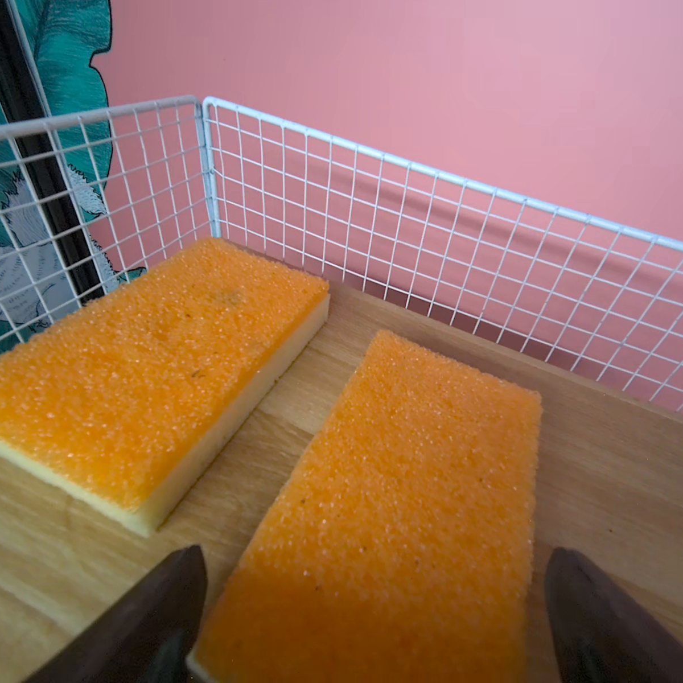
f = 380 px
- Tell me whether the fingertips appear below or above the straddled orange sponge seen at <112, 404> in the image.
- In the image, the fingertips are below the straddled orange sponge seen at <112, 404>.
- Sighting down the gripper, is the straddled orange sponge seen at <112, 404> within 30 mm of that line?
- No.
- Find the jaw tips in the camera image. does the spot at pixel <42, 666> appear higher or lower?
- In the camera image, the spot at pixel <42, 666> appears lower than the jaw tips.
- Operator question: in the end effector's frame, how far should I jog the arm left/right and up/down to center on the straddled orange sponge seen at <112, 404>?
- Go 75 mm left and 24 mm up.
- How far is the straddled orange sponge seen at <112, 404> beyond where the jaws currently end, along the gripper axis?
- Looks like 34 mm.
